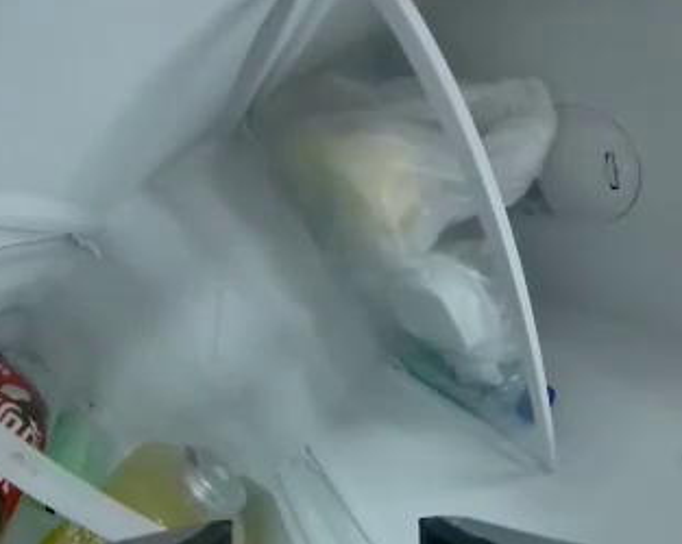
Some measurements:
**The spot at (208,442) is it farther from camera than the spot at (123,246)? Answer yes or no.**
yes

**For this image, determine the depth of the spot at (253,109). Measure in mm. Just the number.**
323

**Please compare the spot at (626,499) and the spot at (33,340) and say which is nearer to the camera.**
spot at (626,499)

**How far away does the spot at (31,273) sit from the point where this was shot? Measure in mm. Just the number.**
271

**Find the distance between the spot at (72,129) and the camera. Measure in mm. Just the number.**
128

